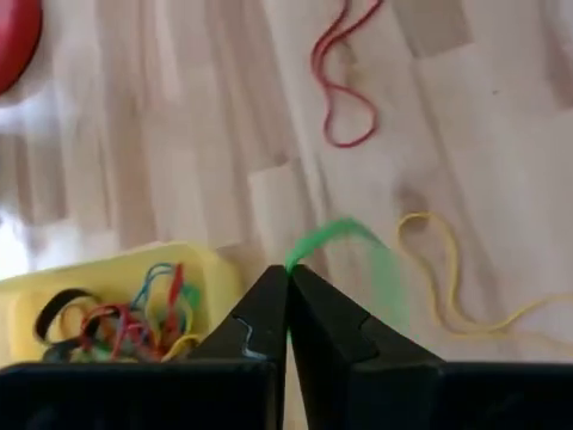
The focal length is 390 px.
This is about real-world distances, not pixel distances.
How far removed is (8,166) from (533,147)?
453 mm

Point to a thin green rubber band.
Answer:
(326, 232)

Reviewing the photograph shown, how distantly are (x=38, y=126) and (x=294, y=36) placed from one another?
0.27 m

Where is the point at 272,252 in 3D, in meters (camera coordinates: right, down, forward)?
(-0.011, 0.028, 0.284)

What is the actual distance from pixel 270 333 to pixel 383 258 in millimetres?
207

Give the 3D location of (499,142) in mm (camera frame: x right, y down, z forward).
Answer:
(135, -46, 254)

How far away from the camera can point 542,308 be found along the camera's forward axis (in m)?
0.23

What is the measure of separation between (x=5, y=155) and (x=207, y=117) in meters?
0.23

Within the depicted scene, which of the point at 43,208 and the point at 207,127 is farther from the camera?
the point at 43,208

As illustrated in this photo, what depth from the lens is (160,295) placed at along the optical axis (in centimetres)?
27.9

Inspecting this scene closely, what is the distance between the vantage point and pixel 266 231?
0.29 metres

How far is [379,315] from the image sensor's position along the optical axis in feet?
0.85

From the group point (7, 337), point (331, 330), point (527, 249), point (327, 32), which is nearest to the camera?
point (331, 330)

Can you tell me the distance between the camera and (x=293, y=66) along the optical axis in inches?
11.90

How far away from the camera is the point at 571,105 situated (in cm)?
24.7

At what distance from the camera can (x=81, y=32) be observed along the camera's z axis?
1.215 ft

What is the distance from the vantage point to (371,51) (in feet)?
0.94

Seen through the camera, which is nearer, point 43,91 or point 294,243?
point 294,243
